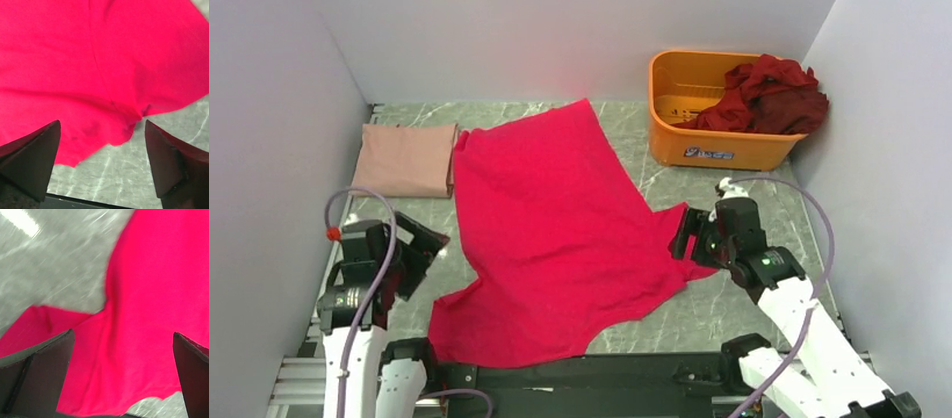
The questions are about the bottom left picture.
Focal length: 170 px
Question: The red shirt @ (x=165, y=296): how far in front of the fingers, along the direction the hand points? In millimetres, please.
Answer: 194 mm

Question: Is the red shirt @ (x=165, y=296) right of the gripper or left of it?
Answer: Right

